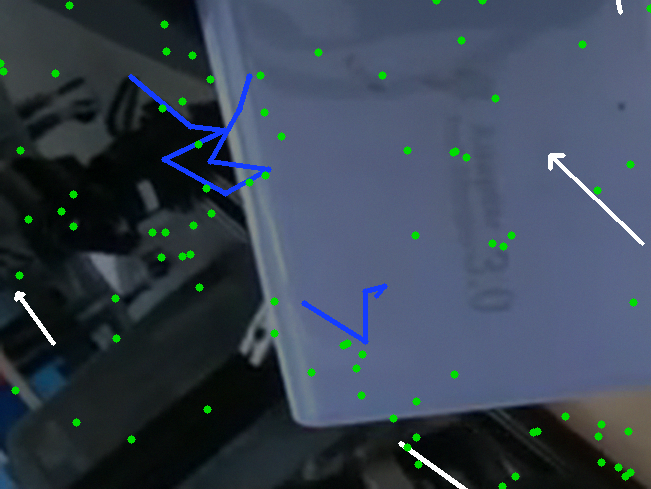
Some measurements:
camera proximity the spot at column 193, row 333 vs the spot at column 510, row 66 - The spot at column 510, row 66.
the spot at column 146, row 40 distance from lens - 9.6 cm.
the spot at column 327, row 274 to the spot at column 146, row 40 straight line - 2.9 cm.
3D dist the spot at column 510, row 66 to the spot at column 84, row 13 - 3.8 cm.
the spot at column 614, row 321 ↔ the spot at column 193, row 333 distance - 204.1 cm.
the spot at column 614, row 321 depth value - 9.7 cm.
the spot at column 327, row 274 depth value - 10.4 cm.
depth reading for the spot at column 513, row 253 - 9.7 cm.
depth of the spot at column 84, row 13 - 9.0 cm.
